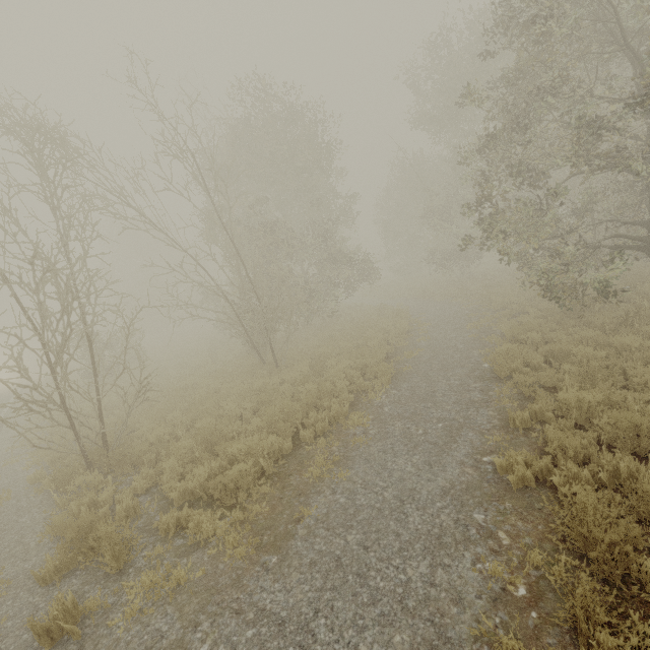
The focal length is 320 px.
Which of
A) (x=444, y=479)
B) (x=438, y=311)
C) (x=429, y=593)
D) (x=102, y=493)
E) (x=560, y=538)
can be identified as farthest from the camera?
(x=438, y=311)

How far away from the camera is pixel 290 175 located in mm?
18016

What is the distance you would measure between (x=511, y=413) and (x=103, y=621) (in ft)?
23.6

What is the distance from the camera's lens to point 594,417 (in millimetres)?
5734

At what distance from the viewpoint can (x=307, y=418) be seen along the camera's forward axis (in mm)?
8695

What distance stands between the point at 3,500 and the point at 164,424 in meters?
3.79

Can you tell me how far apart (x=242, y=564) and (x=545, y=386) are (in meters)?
7.39

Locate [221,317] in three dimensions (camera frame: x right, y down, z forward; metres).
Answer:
(-7.30, -0.54, 23.02)

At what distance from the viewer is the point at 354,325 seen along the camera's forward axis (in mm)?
18203

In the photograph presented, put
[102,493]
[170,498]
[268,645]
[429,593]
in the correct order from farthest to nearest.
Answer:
[102,493]
[170,498]
[429,593]
[268,645]

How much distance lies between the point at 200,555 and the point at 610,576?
521 cm

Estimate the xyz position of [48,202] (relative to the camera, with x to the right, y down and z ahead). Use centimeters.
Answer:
(-745, -329, 875)

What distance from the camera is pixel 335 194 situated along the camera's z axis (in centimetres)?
2320

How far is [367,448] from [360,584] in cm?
294

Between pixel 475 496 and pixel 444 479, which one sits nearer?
pixel 475 496

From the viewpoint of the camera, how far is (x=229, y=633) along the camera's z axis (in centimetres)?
370

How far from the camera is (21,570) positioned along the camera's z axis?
5.38 meters

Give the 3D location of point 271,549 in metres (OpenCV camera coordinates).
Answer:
(-0.80, 3.38, 4.88)

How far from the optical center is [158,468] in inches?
294

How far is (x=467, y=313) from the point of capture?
1645 centimetres

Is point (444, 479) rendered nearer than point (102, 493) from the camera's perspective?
Yes

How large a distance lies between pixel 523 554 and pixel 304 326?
16524 mm
